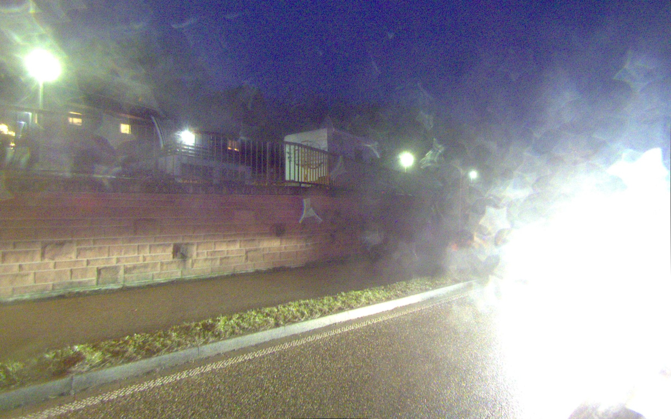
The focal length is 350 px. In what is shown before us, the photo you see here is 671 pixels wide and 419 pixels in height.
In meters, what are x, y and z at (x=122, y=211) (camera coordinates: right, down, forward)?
(-3.46, 0.09, 5.76)

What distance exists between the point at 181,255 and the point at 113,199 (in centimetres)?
143

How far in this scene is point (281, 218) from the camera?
7.67 meters

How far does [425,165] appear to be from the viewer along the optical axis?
59.8m

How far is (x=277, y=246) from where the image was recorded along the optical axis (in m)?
7.59

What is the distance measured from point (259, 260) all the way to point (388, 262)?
3.20 meters

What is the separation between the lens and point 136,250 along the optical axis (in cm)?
587

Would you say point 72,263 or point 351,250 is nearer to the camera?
point 72,263

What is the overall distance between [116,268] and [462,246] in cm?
1083

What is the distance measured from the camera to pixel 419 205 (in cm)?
1603

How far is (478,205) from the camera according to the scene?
30.0 m

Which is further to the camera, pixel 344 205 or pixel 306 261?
pixel 344 205

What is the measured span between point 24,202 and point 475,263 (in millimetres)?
8829

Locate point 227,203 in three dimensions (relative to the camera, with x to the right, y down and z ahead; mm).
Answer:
(-2065, -43, 6913)

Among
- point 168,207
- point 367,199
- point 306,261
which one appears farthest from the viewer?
point 367,199

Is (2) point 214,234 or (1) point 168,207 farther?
(2) point 214,234

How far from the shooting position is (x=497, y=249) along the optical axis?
463 inches

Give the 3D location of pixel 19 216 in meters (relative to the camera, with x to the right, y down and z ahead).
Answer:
(-4.46, 0.15, 4.97)

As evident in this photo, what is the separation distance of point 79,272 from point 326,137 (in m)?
9.76

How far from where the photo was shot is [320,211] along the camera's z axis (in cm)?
874

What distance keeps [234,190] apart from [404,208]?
28.8ft

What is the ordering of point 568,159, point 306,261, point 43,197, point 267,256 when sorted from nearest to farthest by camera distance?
point 43,197
point 267,256
point 306,261
point 568,159

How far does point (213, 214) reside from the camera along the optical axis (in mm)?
6736
